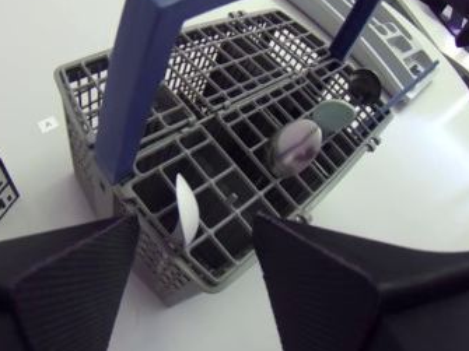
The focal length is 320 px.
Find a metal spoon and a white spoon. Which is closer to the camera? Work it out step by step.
Metal spoon: at (297, 146), depth ≈ 15.4 cm
White spoon: at (185, 209), depth ≈ 12.6 cm
Comparison: 12.6 < 15.4
Answer: white spoon
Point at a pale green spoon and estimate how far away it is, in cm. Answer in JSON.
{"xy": [335, 118], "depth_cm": 18.5}
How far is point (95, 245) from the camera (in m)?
0.073
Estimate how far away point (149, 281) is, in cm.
21.1
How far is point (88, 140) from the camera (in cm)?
15.2
